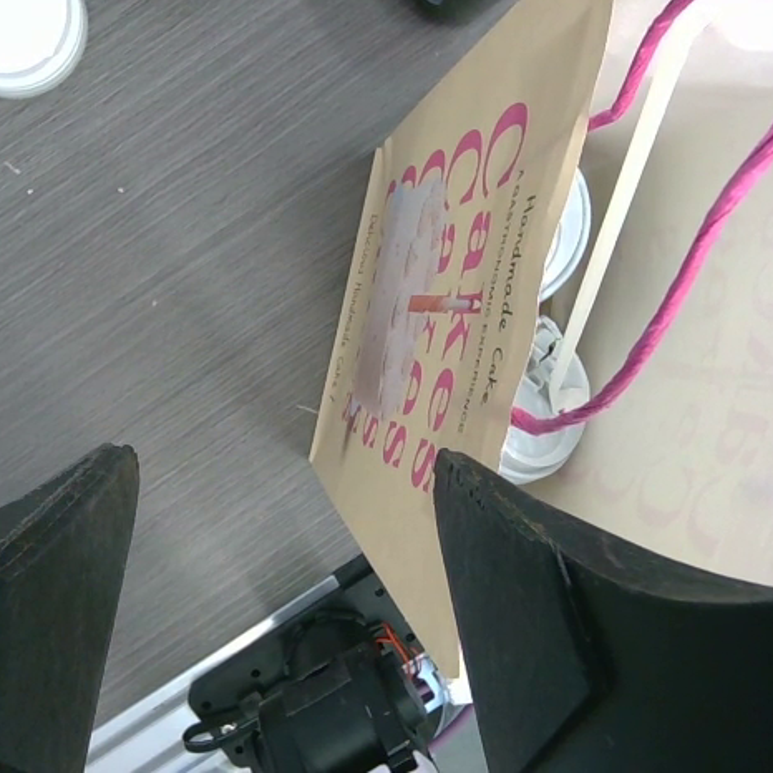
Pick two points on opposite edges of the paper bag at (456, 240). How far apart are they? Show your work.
Physical size ≈ 20.1 cm
Opposite edges: (379, 572), (511, 9)
Size in the image = √((511 − 379)² + (572 − 9)²) = 578 px
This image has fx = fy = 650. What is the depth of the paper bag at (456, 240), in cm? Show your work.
Distance from the camera = focal length × physical size ÷ size in the image = 650 × 20.1 ÷ 578 = 22.6 cm
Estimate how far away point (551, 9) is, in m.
0.186
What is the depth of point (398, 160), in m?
0.340
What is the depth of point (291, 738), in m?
0.315
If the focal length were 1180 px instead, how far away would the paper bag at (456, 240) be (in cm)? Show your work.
Distance from the camera = focal length × physical size ÷ size in the image = 1180 × 20.1 ÷ 578 = 41.0 cm
